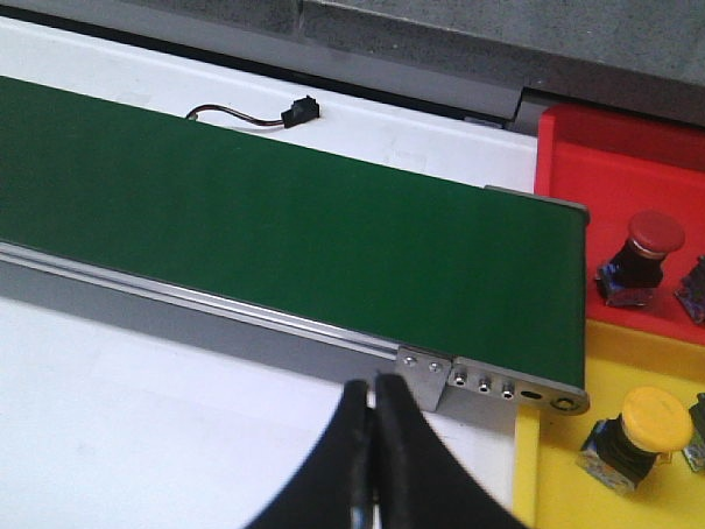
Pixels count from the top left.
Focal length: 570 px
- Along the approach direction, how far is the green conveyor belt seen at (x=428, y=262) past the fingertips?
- around 10.2 in
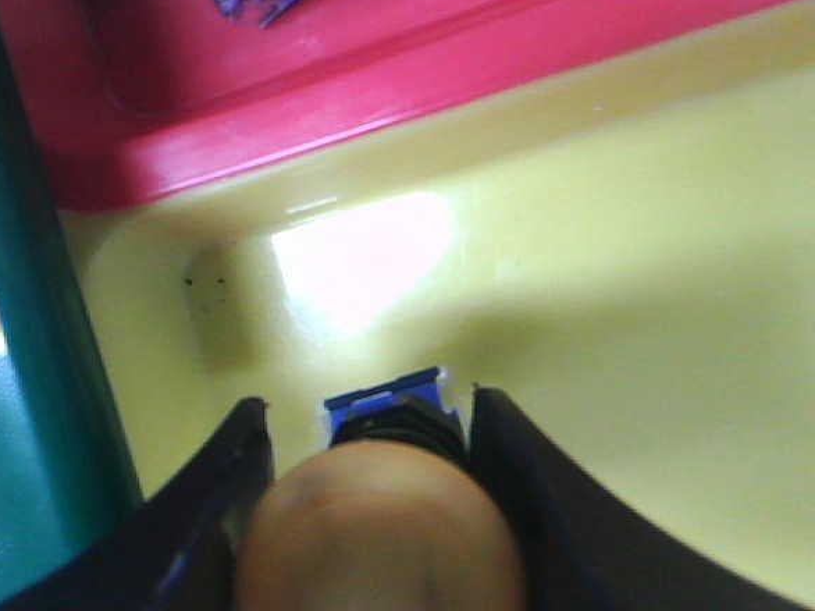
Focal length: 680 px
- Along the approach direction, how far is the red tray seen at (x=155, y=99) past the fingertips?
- around 3.4 in
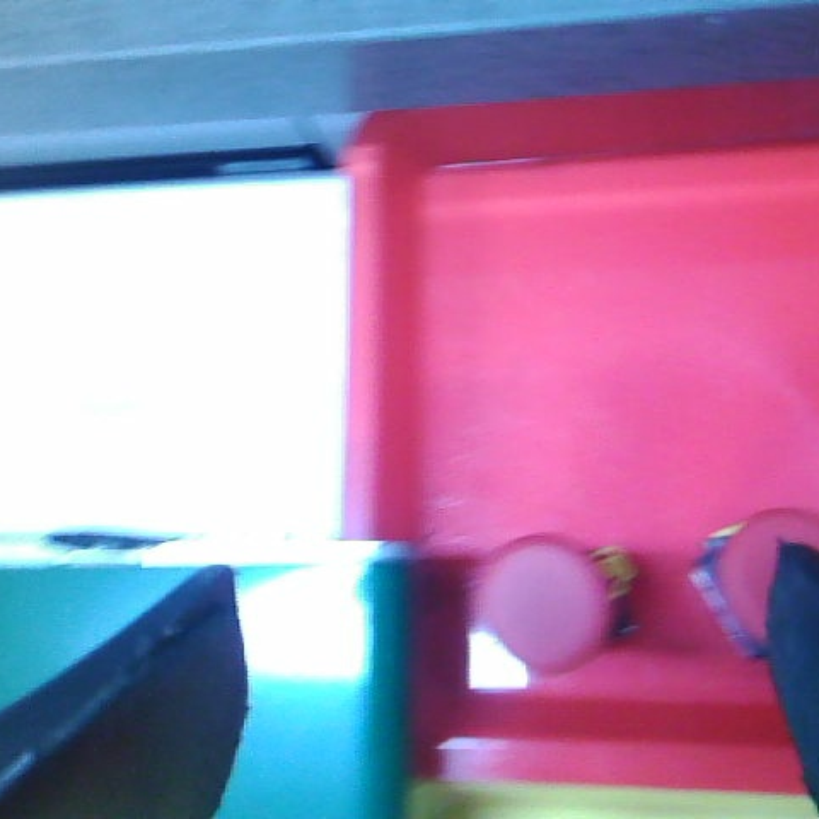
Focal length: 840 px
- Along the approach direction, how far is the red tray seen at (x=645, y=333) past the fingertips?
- around 8.3 in
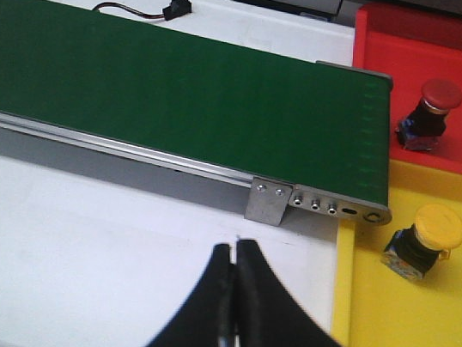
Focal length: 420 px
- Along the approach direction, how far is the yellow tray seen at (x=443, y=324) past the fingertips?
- around 7.3 in
